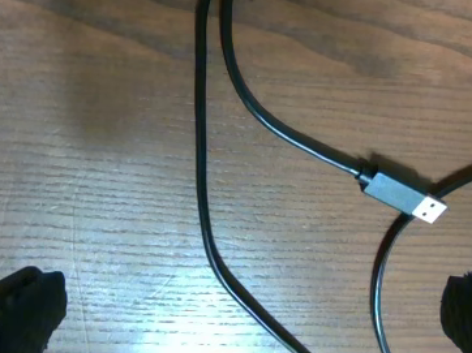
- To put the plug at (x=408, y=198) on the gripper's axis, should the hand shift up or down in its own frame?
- Go down.
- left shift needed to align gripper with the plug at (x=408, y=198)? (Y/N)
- N.
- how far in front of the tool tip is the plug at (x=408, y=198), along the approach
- The plug at (x=408, y=198) is 9.5 centimeters ahead.
